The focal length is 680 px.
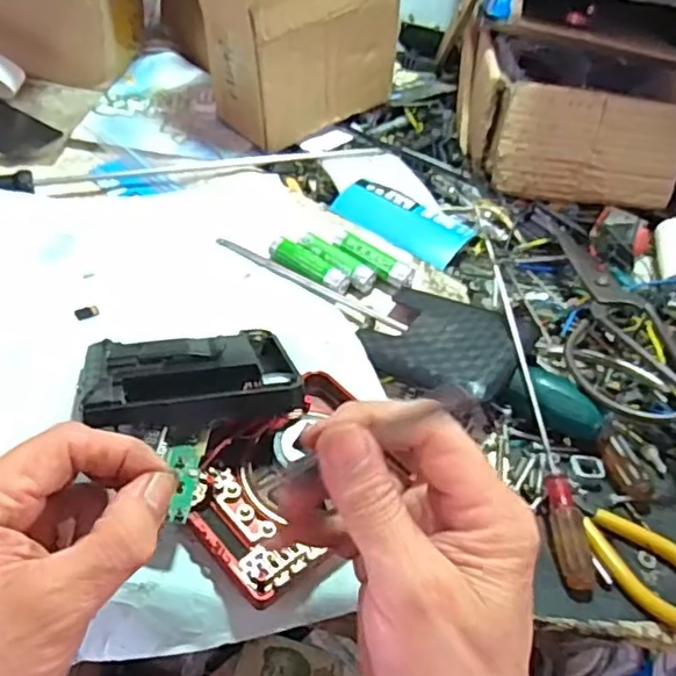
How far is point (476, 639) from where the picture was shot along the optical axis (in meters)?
0.230

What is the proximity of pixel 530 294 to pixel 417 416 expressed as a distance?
0.287m

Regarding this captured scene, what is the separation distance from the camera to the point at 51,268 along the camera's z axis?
0.458 meters

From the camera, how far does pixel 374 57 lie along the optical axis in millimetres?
595

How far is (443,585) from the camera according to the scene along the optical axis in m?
0.233

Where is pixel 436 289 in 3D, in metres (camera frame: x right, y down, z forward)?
(0.068, -0.035, 0.493)

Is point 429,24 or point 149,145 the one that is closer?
point 149,145

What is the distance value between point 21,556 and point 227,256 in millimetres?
303

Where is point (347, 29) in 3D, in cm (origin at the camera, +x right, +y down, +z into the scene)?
(0.7, -25.3, 55.8)

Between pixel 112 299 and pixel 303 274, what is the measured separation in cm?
13.4

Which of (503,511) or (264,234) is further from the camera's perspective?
(264,234)

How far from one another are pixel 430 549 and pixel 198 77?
55.3 centimetres

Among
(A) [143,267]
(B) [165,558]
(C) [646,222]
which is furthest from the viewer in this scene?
(C) [646,222]

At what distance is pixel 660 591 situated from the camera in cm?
36.7

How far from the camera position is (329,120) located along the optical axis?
2.013ft

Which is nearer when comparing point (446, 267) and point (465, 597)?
point (465, 597)

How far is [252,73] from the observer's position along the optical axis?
0.538 m

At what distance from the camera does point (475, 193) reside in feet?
1.930

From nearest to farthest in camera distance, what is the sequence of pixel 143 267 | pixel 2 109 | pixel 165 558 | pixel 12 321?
pixel 165 558 → pixel 12 321 → pixel 143 267 → pixel 2 109

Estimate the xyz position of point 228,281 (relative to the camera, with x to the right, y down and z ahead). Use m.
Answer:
(-0.079, -0.040, 0.482)

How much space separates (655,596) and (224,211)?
379 millimetres

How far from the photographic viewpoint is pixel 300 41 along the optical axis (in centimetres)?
53.3

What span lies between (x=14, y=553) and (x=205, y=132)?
0.459 metres
